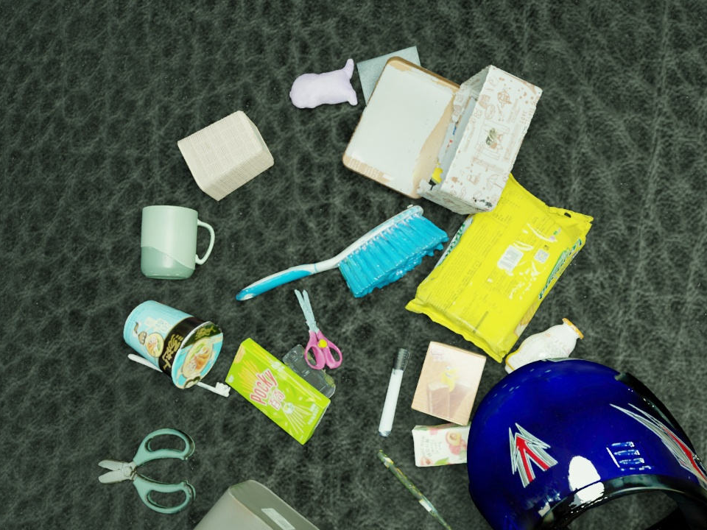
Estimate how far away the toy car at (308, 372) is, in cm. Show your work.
Opposite edges: (289, 350), (333, 395)
Physical size ≈ 9.3 cm
Size in pixels = √((333 − 289)² + (395 − 350)²) = 63 px
Focal length ≈ 680 px
Depth = focal length × physical size / size in pixels = 680 × 9.3 / 63 = 100.4 cm
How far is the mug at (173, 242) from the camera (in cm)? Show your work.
Opposite edges: (140, 241), (215, 241)
Physical size ≈ 11.7 cm
Size in pixels = 215 − 140 = 75 px
Depth = focal length × physical size / size in pixels = 680 × 11.7 / 75 = 106.1 cm
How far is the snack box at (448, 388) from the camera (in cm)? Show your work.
Opposite edges: (459, 348), (438, 418)
Physical size ≈ 10.0 cm
Size in pixels = √((459 − 438)² + (418 − 348)²) = 73 px
Depth = focal length × physical size / size in pixels = 680 × 10.0 / 73 = 93.2 cm
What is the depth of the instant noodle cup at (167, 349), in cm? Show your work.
Opposite edges: (135, 307), (209, 371)
Physical size ≈ 15.0 cm
Size in pixels = √((209 − 135)² + (371 − 307)²) = 98 px
Depth = focal length × physical size / size in pixels = 680 × 15.0 / 98 = 104.1 cm
